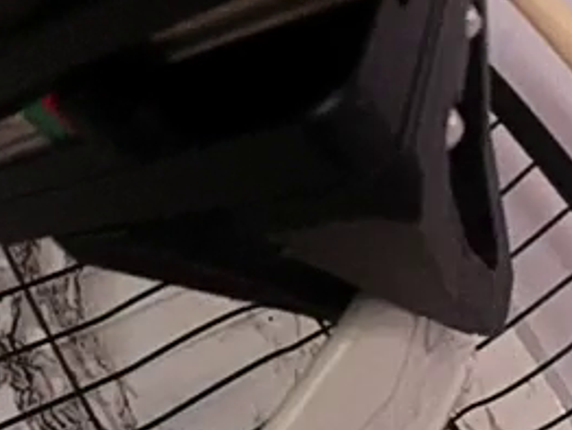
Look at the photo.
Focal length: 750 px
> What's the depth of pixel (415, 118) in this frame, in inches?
Estimated at 3.0 in.
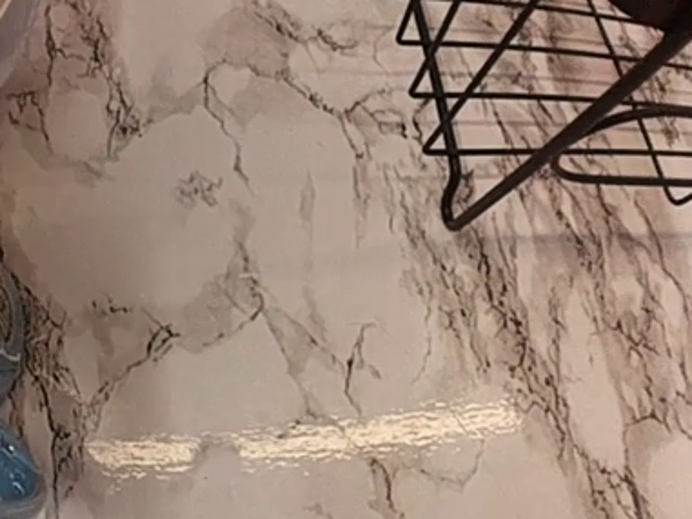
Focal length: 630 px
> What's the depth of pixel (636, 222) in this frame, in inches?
Estimated at 10.8 in.
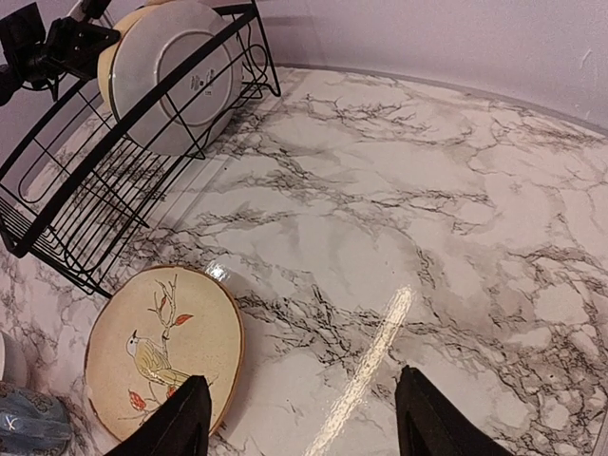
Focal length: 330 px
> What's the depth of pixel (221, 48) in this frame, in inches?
Estimated at 14.9 in.
